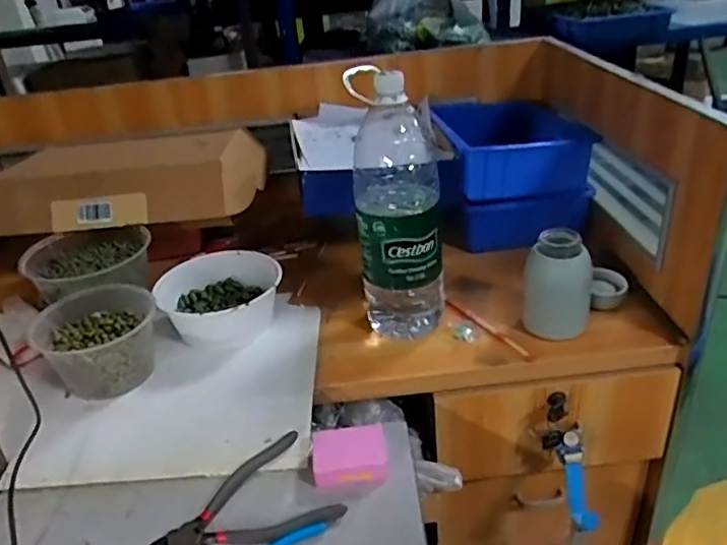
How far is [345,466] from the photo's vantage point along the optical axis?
0.59 m

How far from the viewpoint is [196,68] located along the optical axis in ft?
8.53

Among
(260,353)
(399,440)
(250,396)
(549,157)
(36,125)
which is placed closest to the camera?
(399,440)

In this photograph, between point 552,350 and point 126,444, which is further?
point 552,350

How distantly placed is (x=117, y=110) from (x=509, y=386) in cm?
88.4

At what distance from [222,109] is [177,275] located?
43.2 centimetres

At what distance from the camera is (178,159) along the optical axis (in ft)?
3.54

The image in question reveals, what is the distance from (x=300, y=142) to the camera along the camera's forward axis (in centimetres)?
108.3

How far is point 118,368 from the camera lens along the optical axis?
70.3 centimetres

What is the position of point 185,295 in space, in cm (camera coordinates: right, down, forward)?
(-25.8, 3.3, 86.8)

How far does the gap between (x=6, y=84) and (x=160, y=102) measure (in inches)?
24.48

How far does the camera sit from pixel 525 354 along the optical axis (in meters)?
0.72

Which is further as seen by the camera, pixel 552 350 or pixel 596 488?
pixel 596 488

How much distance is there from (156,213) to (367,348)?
0.40 m

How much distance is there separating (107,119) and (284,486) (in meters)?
0.85

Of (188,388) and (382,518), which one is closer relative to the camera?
(382,518)

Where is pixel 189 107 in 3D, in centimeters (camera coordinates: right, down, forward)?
(-33.2, -31.5, 114.0)

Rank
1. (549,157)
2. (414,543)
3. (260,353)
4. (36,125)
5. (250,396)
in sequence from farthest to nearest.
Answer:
(36,125), (549,157), (260,353), (250,396), (414,543)

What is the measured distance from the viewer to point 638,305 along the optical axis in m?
0.79

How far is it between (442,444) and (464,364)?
119 mm

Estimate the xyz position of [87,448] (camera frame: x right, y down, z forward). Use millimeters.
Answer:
(-303, 194, 657)

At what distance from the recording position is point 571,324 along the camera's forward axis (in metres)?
0.78

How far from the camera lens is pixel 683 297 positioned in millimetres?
785
